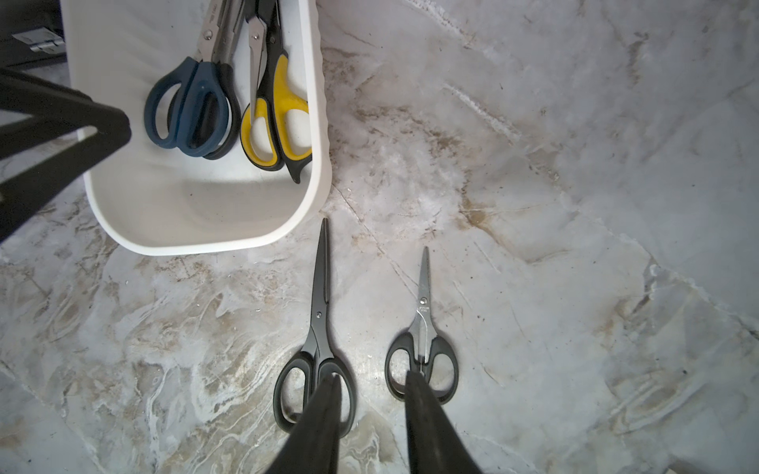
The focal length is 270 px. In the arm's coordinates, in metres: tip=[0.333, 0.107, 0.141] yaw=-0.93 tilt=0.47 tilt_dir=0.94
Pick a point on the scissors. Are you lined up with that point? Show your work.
Scissors: at (314, 359)
Going straight down, the gripper lands at: (398, 298)
Error right in the picture: about -0.071 m
Error up in the picture: about -0.052 m
Picture right, in the arm's axes = (cos(yaw), sin(yaw)) = (cos(-0.93), sin(-0.93)) = (0.598, -0.802)
Picture up, in the arm's axes = (-sin(yaw), cos(yaw)) = (0.802, 0.598)
Move = error right * picture right + error up * picture up = -0.071 * (0.598, -0.802) + (-0.052) * (0.802, 0.598) = (-0.084, 0.026) m
Goal = tip + move = (0.333, 0.107) + (-0.084, 0.026) = (0.249, 0.133) m
Length of the move = sqrt((-0.084)^2 + 0.026^2) = 0.088 m
Lined up (within 0.02 m)? 0.088 >= 0.02, so no
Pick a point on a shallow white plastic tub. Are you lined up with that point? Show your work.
Shallow white plastic tub: at (172, 203)
Going straight down, the gripper lands at: (398, 298)
Error right in the picture: about -0.191 m
Error up in the picture: about 0.073 m
Picture right, in the arm's axes = (cos(yaw), sin(yaw)) = (cos(-0.93), sin(-0.93)) = (0.598, -0.802)
Picture up, in the arm's axes = (-sin(yaw), cos(yaw)) = (0.802, 0.598)
Move = error right * picture right + error up * picture up = -0.191 * (0.598, -0.802) + 0.073 * (0.802, 0.598) = (-0.056, 0.197) m
Goal = tip + move = (0.333, 0.107) + (-0.056, 0.197) = (0.277, 0.304) m
Length of the move = sqrt((-0.056)^2 + 0.197^2) = 0.205 m
Lined up (within 0.02 m)? 0.205 >= 0.02, so no
